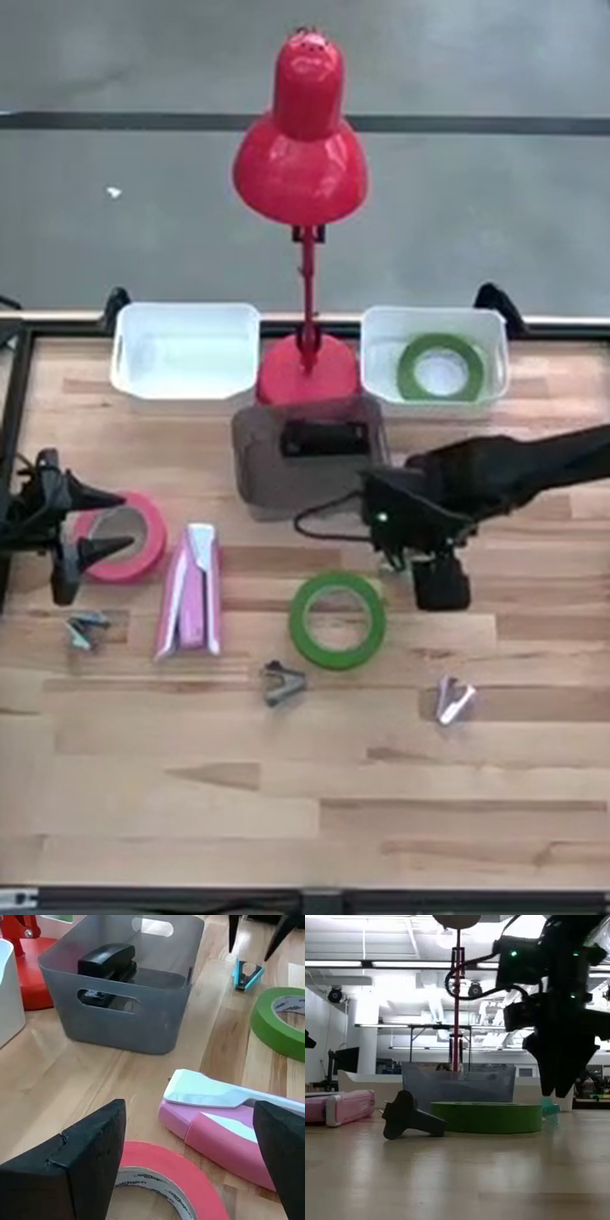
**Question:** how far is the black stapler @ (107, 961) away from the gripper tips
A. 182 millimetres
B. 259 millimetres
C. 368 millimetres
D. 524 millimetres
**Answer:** B

